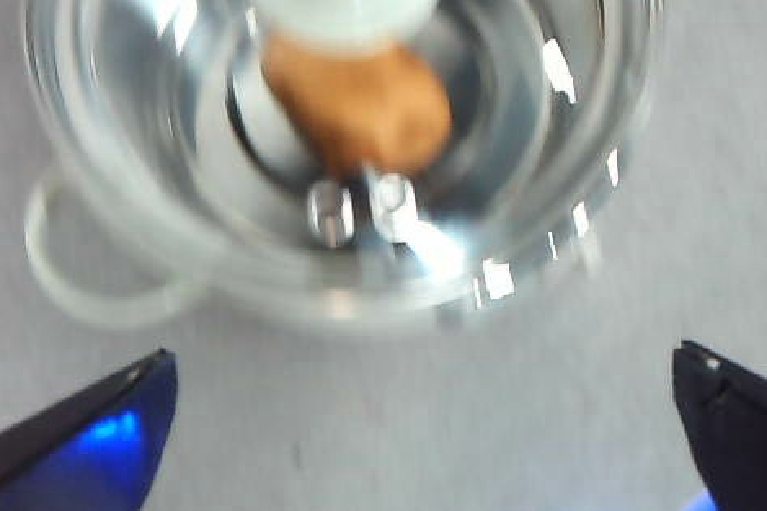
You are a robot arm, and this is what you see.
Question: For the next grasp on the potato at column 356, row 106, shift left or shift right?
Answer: Left, I think.

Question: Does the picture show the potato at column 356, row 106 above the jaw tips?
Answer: Yes.

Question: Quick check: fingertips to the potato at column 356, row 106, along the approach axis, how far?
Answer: 196 millimeters.

